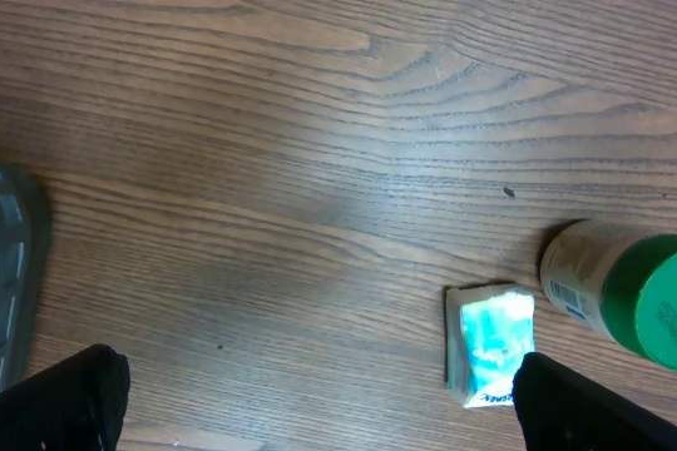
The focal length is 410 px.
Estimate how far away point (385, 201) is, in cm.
26.6
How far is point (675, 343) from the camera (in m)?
0.196
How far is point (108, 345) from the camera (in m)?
0.275
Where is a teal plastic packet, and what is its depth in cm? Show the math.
Location: (488, 311)
Edges: (489, 286), (491, 405)
Span in the image = √((491 - 489)² + (405 - 286)²) = 119 px
Physical span ≈ 7.5 cm
Depth = focal length · physical span / span in the image = 410 · 7.5 / 119 = 25.8 cm
